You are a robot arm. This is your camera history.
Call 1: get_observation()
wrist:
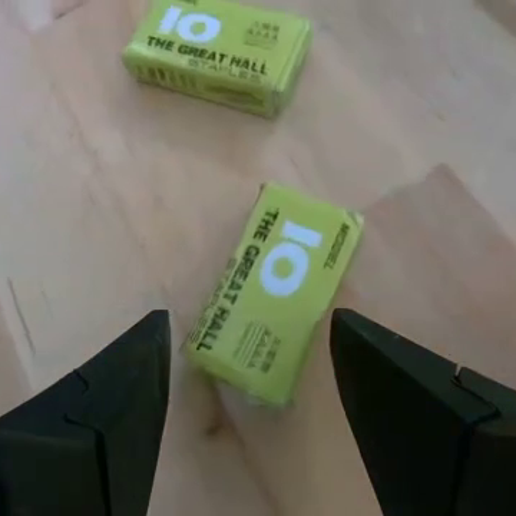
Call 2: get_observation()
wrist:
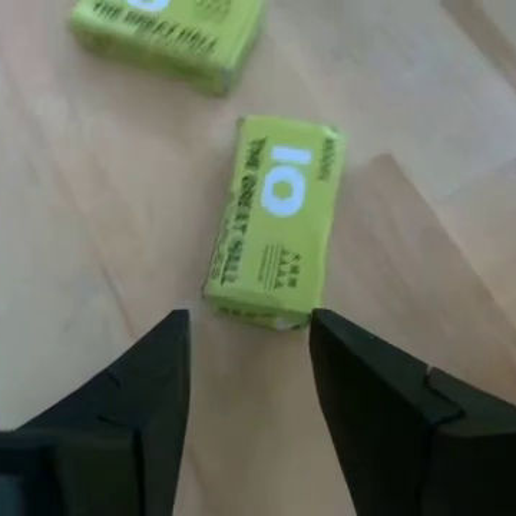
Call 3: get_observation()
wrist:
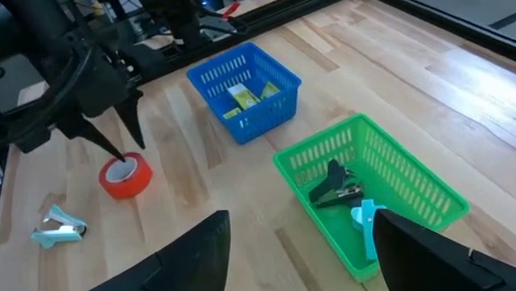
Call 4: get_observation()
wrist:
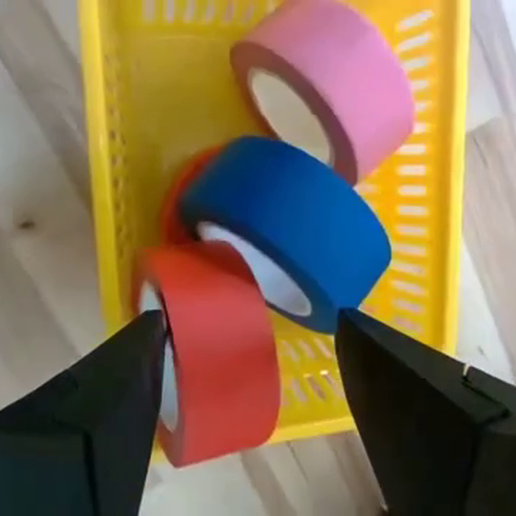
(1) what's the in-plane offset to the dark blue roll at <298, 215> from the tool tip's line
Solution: 0.009 m to the right and 0.026 m up
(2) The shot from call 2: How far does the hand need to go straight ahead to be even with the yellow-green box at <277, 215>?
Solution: 0.014 m
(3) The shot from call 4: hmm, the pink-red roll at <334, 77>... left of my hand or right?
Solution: Right
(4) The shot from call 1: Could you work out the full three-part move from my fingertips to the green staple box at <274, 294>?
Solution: 0.003 m to the right, 0.007 m up and 0.007 m forward
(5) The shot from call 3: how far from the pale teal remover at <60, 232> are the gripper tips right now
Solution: 0.385 m
